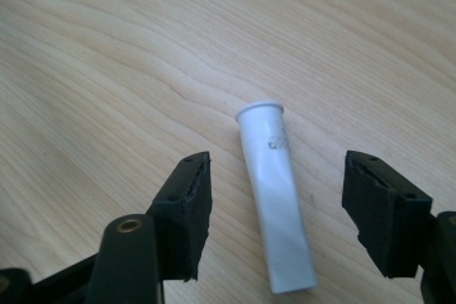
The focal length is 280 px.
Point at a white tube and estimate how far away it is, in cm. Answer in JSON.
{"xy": [274, 190], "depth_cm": 12.9}
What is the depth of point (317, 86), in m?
0.173
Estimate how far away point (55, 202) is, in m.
0.146
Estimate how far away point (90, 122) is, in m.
0.162
